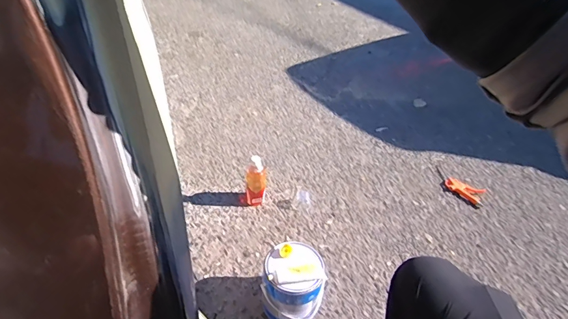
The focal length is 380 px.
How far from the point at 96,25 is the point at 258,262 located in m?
0.986

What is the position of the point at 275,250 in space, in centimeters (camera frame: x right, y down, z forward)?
(-2.1, 23.6, 98.8)

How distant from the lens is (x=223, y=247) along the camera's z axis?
119.6cm

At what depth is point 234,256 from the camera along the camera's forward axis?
117.2 cm

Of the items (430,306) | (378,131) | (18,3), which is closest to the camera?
(18,3)

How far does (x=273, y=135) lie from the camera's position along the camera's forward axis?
5.550 feet

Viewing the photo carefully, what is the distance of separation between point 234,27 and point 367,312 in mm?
2252

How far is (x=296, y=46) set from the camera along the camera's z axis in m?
2.510

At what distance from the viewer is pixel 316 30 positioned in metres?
2.801

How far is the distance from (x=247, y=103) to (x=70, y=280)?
66.13 inches

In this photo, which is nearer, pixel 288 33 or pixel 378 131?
pixel 378 131

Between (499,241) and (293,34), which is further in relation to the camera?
(293,34)

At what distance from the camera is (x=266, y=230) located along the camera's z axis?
1258 mm

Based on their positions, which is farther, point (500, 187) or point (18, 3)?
point (500, 187)

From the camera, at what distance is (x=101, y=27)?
25.7 centimetres

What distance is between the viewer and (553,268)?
121.1cm

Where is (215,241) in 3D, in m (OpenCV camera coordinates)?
(-0.219, 0.261, 1.213)

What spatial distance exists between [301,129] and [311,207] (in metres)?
0.505

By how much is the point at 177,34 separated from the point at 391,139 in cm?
164.8

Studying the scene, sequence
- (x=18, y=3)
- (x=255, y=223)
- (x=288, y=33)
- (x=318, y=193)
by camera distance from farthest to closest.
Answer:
1. (x=288, y=33)
2. (x=318, y=193)
3. (x=255, y=223)
4. (x=18, y=3)

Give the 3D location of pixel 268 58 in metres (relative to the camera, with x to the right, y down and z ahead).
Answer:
(-0.094, -0.618, 2.336)

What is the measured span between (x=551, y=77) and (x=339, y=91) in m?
1.842

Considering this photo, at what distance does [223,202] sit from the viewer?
1346 mm
